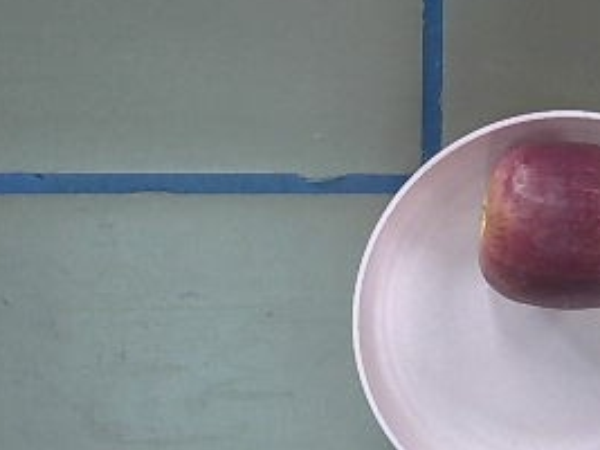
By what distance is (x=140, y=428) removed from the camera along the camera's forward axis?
534mm

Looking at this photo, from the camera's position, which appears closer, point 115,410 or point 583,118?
point 583,118

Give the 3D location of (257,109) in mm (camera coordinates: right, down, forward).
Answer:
(-20, -56, 510)

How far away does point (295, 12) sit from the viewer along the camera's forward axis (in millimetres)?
503

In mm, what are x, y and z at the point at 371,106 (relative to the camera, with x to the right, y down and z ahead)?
(35, -57, 505)

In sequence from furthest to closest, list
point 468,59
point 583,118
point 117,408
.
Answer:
point 117,408, point 468,59, point 583,118

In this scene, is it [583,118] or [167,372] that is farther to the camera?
[167,372]

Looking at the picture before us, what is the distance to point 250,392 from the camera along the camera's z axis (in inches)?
20.76

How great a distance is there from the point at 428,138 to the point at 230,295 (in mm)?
124

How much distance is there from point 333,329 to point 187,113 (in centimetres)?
12.7

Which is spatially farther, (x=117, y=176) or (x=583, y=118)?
(x=117, y=176)

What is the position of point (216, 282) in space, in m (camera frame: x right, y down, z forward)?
(-0.040, 0.028, 0.521)

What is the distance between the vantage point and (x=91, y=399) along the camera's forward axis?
53.4cm

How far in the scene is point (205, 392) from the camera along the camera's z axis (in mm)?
529

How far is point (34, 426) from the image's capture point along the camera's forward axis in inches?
21.17

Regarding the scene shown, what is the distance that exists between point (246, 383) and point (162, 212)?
0.308 ft

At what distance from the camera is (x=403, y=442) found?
49.9cm

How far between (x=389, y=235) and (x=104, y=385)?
6.42 inches

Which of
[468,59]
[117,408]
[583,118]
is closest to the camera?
[583,118]

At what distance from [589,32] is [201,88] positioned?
18.8cm

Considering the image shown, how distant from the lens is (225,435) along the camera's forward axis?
0.531 m

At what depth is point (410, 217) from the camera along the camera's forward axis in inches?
19.36

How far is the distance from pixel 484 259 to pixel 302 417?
0.134m
